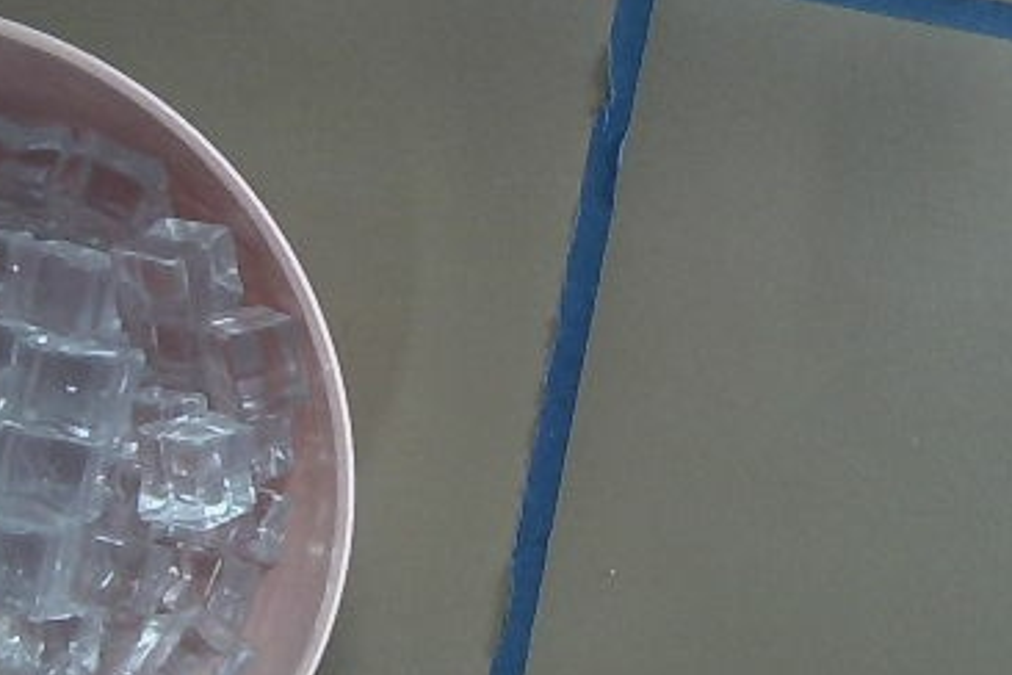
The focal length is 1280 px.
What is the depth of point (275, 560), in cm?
33.4
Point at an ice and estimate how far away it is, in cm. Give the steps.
Position in the image: (192, 455)
Edge pixels: (196, 416), (196, 529)
Span in the image = 529 − 416 = 113 px
Physical span ≈ 2.9 cm
Depth = focal length × physical span / span in the image = 1280 × 2.9 / 113 = 32.8 cm
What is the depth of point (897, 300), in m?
0.37
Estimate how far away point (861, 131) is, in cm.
36.5
